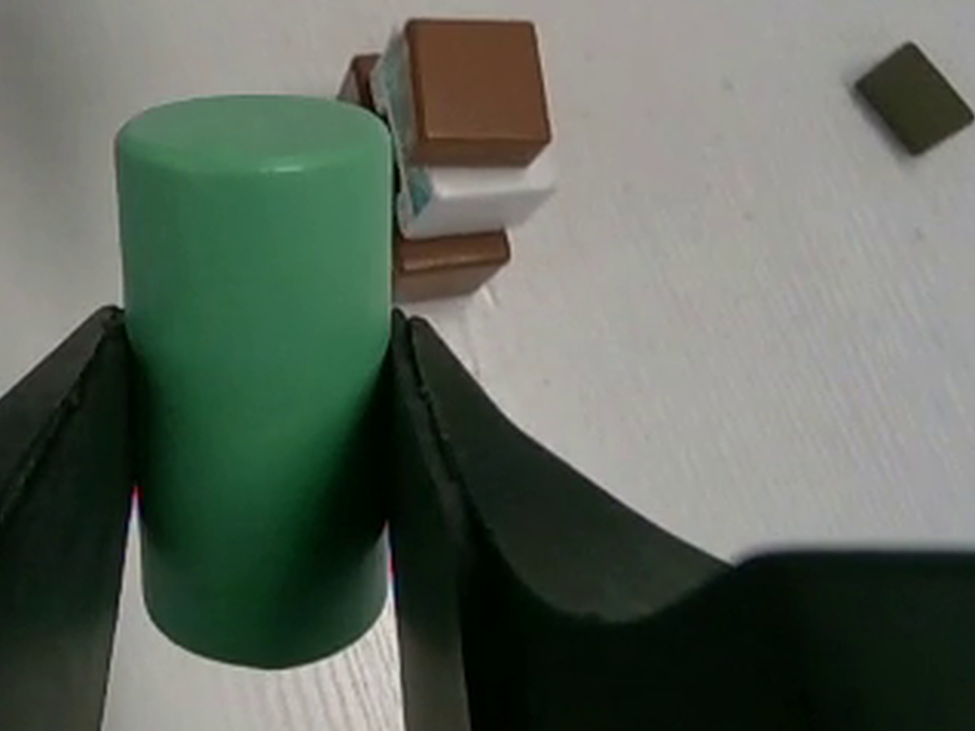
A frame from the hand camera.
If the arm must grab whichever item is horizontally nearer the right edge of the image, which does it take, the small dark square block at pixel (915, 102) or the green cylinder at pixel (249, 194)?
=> The small dark square block.
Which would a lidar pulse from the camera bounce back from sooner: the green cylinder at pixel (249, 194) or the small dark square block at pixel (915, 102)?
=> The green cylinder.
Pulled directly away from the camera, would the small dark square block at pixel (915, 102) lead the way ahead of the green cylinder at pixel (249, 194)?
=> Yes.
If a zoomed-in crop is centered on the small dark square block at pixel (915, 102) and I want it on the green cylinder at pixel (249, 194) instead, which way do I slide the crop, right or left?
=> Left.
